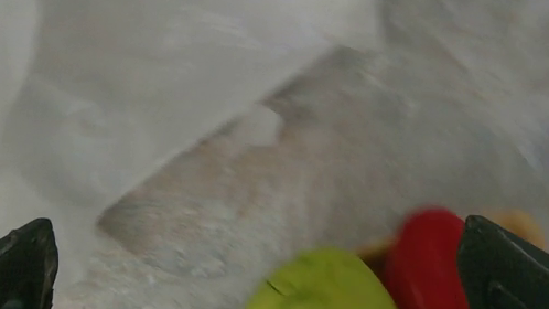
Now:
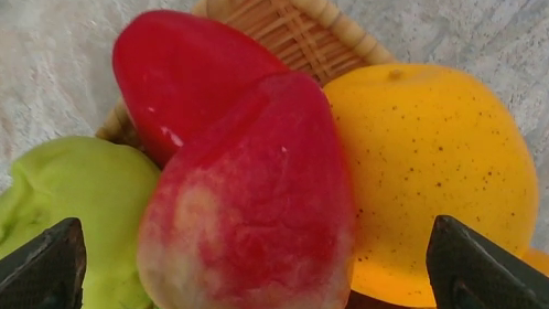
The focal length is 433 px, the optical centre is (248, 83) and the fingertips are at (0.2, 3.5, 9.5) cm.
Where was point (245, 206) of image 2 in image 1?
out of view
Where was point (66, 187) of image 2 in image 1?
[352, 291]
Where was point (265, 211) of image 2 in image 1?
out of view
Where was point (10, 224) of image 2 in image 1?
[309, 290]
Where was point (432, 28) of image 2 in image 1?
out of view
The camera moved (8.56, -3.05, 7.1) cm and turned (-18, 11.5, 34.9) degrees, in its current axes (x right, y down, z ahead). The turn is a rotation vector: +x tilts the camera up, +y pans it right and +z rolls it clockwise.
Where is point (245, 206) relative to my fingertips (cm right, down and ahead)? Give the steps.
In image 1: out of view, so can't triangulate
Depth by eye ≈ 9.8 cm
Right of the camera = (x - centre x) * depth / focal length = (245 - 248) * 9.8 / 433 = -0.1 cm
Down from the camera = (y - centre y) * depth / focal length = (206 - 83) * 9.8 / 433 = 2.8 cm
Offset = (right, down, depth) - fingertips = (-0.1, 2.8, 9.8) - (0.2, 3.5, 9.5) = (-0.3, -0.7, 0.3) cm
Between the fingers? maybe
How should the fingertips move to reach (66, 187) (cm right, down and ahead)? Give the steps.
In image 1: (352, 291)
Lens distortion: small
Without the rotation = (352, 291) rotated by (18, -11.5, -34.9) degrees = (314, 83)
Disparity in x = 314 - 66 = 248 px
Pixels from centre = 314 - 248 = 66 px
Depth = (focal length * move right - pixels from centre * move ahead) / disparity = (433 * 8.56 - 66 * 7.1) / 248 = (3706.48 - 468.6) / 248 = 3237.88 / 248 = 13.1 cm
Right of the camera = (x - centre x) * depth / focal length = (66 - 248) * 13.1 / 433 = -5.5 cm
Down from the camera = (y - centre y) * depth / focal length = (187 - 83) * 13.1 / 433 = 3.1 cm
Offset = (right, down, depth) - fingertips = (-5.5, 3.1, 13.1) - (0.2, 3.5, 9.5) = (-5.7, -0.4, 3.6) cm
Between the fingers? no
